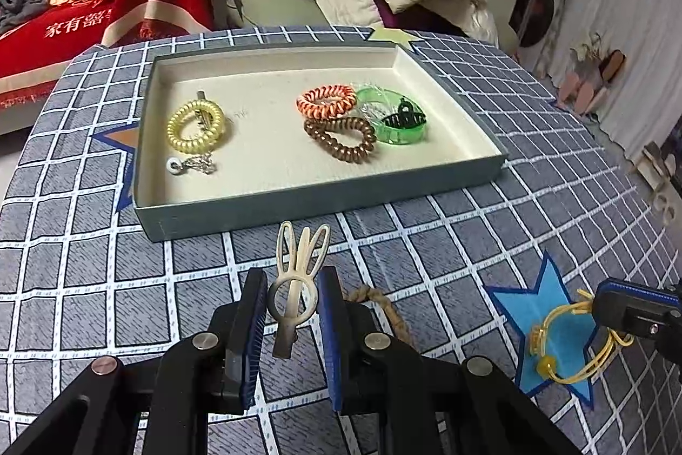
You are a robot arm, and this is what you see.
The brown coil at 317,130 width?
a. 22.8 cm b. 2.2 cm c. 4.8 cm d. 10.5 cm
Answer: c. 4.8 cm
Estimate the true distance between the brown coil at 317,130 and the orange coil at 341,103.
a. 3.3 cm b. 7.0 cm c. 1.6 cm d. 14.8 cm
Answer: a. 3.3 cm
